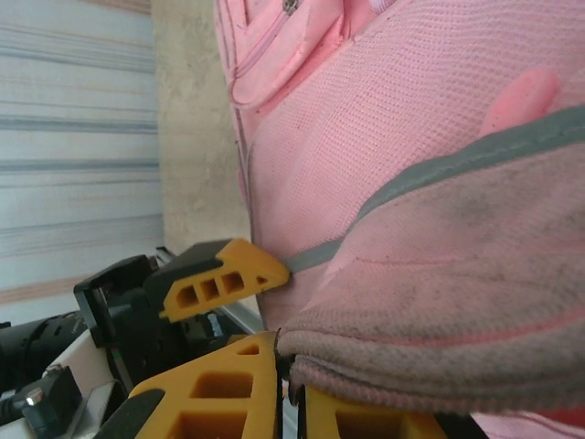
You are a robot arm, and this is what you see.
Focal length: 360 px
[request] does the spot at pixel (267, 365) sit closer to the lens than the spot at pixel (26, 143) does
[reply] yes
[request] How far away from the viewer does the spot at pixel (161, 16) sit?
[reply] 58.9 centimetres
[request] What depth would a depth sensor at the camera report for the spot at pixel (55, 57)?
[reply] 60.3 centimetres
[request] Estimate depth: the spot at pixel (99, 79).
[reply] 64.3 centimetres
[request] Please tell me the depth of the spot at pixel (44, 249) as seen from the camera.
[reply] 64.7 centimetres
[request] How far is the spot at pixel (34, 107) from me, looking through this camera?
[reply] 60.0 centimetres
[request] In the actual world, the spot at pixel (26, 143) is how far from the spot at pixel (34, 107)?
[reply] 6.2 centimetres
[request] What's the distance between the spot at pixel (267, 365) and the spot at pixel (99, 79)?
[reply] 72.7 centimetres
